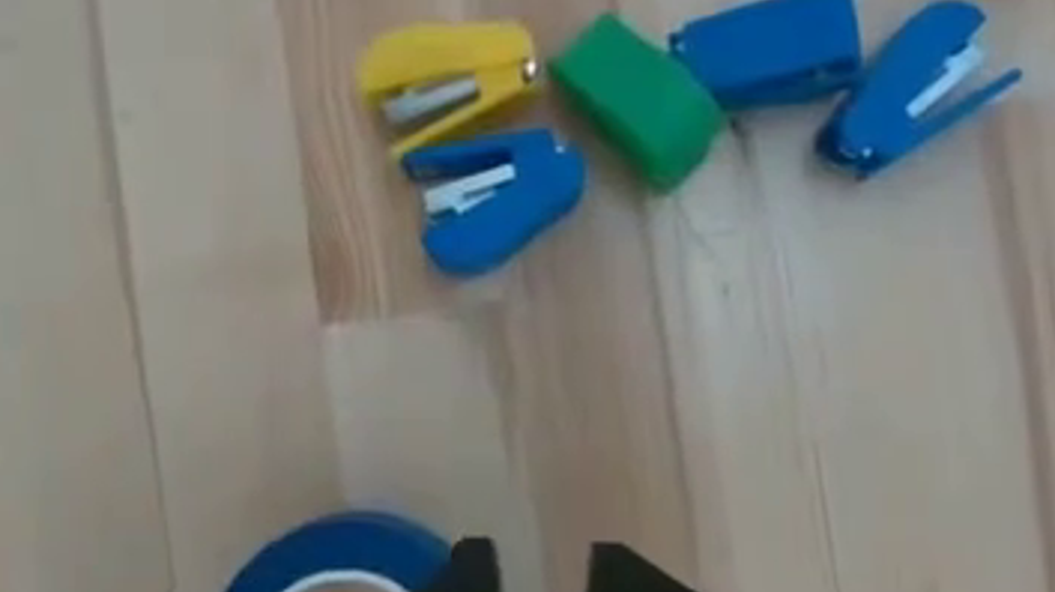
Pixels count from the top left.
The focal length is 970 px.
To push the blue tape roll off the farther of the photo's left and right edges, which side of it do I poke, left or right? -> Left.
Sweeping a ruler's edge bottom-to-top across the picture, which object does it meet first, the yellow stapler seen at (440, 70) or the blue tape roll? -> The blue tape roll.
